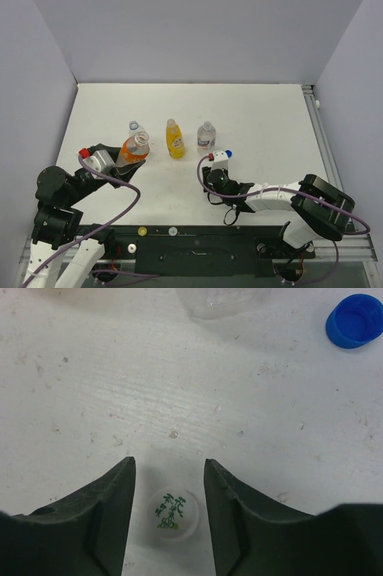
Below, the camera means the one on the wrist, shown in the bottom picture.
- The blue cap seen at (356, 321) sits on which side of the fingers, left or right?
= right
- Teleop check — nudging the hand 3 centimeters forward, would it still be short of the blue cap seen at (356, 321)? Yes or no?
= yes
